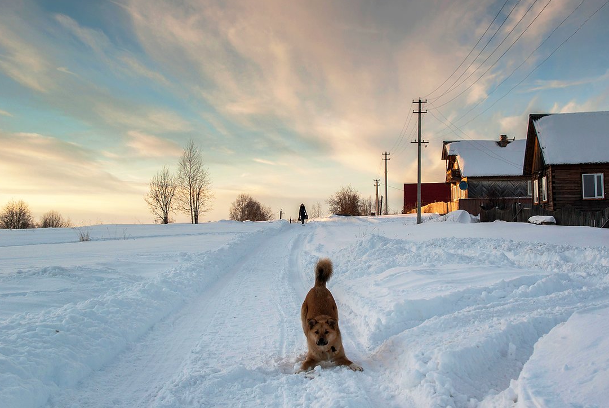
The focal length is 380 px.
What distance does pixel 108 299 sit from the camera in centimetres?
710

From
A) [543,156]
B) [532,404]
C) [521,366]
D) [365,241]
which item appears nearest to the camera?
[532,404]

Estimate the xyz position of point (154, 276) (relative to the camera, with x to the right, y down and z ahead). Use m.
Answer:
(-3.86, 1.88, 9.91)

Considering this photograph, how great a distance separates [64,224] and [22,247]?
166 ft

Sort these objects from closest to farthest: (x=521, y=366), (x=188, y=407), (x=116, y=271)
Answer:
1. (x=188, y=407)
2. (x=521, y=366)
3. (x=116, y=271)

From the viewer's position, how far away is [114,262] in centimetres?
1231

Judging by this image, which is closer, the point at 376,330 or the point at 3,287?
the point at 376,330

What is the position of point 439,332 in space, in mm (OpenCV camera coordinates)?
(1879, 1778, 5238)

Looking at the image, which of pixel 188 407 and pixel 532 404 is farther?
pixel 188 407

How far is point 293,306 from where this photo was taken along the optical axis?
7.59 metres

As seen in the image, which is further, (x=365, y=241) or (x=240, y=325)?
(x=365, y=241)

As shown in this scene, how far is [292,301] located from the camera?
7.97m

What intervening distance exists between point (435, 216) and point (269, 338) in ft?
122

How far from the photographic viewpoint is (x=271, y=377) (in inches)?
171

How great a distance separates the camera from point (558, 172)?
26.6 m

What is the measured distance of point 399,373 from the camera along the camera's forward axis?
4.41 metres

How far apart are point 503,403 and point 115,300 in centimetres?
636

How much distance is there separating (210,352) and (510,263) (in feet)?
30.7

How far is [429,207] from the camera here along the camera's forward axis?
54113 mm

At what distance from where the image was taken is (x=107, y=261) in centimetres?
1256

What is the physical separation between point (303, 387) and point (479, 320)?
3.01m

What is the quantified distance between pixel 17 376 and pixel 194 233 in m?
26.4

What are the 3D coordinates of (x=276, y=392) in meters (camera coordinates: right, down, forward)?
(-0.29, 1.97, 3.97)
